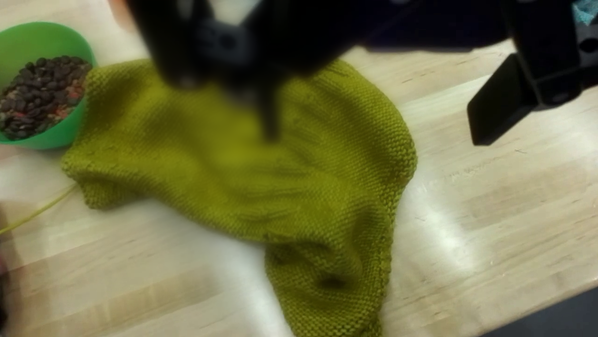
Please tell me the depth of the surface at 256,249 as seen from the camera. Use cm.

About 32 cm.

